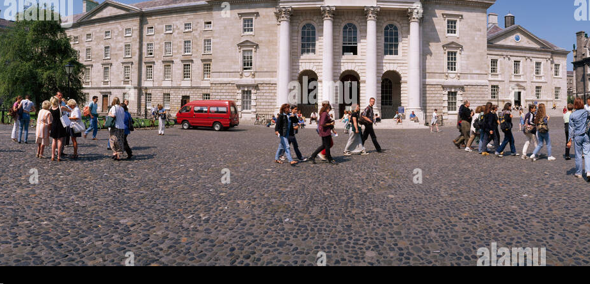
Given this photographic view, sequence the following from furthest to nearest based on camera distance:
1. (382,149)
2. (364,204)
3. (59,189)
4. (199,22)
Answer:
(199,22) > (382,149) > (59,189) > (364,204)

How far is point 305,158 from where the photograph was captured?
1104cm

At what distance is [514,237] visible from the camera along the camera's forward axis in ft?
13.5

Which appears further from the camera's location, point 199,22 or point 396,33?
point 199,22

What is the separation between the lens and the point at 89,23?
4961 centimetres

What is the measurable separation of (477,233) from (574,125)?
5533 millimetres

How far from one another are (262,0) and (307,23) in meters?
5.33

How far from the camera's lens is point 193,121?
26.8m

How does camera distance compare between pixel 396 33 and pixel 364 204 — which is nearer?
pixel 364 204

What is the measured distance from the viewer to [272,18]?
117 feet

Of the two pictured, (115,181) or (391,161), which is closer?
(115,181)

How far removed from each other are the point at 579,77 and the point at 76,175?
310 ft

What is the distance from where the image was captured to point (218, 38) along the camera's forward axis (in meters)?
37.9

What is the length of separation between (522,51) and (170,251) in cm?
5353

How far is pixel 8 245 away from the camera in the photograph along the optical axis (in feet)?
13.6

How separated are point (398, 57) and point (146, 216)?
1293 inches

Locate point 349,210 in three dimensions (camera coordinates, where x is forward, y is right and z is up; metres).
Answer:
(5.40, 0.83, -1.02)

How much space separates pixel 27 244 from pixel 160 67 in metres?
43.3

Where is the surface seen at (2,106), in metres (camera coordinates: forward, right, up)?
(36.84, -27.93, 3.51)

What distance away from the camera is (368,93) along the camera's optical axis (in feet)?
108

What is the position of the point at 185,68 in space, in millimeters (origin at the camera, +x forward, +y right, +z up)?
(42897, -12704, 8709)

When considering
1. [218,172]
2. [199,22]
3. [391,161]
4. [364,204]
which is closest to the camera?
[364,204]

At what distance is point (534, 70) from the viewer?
150 feet
